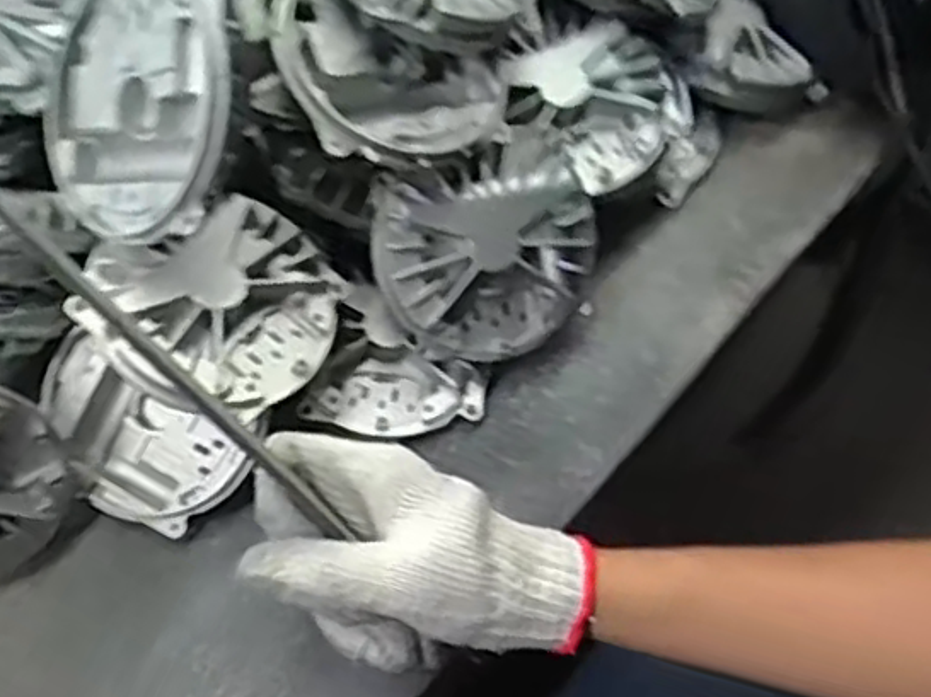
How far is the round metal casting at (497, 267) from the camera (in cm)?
48.1
